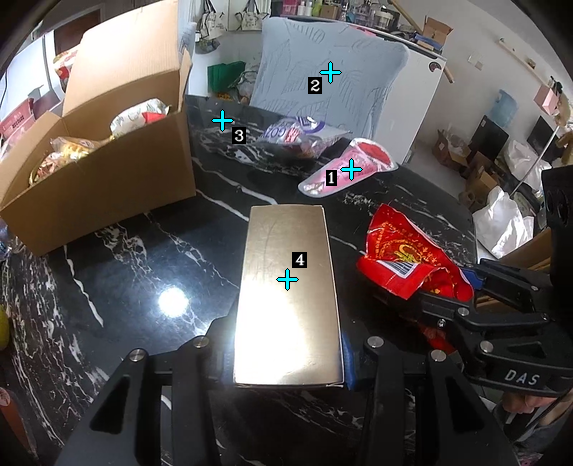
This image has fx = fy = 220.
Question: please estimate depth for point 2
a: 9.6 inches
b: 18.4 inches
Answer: b

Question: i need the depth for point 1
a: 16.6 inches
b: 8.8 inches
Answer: b

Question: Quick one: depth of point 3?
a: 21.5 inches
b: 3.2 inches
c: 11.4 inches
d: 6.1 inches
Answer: c

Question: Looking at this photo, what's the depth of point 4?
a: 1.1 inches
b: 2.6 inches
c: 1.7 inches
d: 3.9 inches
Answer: d

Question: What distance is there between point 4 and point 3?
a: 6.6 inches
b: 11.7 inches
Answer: b

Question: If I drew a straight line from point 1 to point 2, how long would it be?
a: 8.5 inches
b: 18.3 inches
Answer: b

